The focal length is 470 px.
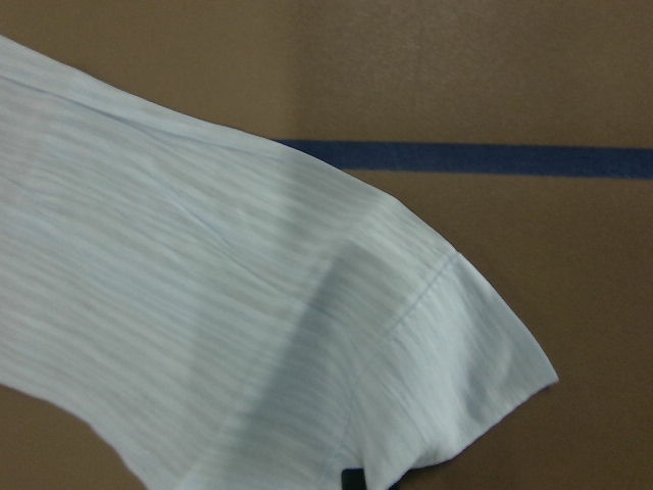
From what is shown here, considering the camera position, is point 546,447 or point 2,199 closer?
point 546,447

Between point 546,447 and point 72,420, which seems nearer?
point 546,447

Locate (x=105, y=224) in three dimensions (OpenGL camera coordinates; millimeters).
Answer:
(-81, 7, -173)

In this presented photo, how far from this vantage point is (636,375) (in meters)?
0.150

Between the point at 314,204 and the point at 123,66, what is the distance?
9.0cm

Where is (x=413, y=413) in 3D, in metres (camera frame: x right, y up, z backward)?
(0.027, -0.054, -0.148)

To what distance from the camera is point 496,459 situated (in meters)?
0.152

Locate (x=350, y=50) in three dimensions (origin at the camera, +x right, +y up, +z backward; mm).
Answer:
(8, 68, -167)

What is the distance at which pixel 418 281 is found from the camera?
0.505 ft

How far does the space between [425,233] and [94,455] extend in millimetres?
143

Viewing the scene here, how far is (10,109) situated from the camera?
18.0 centimetres

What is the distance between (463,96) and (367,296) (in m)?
0.076

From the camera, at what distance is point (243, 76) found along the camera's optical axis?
17.1 centimetres

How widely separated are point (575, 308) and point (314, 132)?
4.14 inches

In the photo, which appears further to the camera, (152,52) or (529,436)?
(152,52)

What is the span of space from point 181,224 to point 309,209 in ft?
0.153

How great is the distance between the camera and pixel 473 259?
15.7 cm

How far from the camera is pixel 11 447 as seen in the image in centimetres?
17.5

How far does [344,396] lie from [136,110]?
4.96 inches

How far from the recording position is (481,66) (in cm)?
16.2

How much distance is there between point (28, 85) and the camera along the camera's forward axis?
179 millimetres
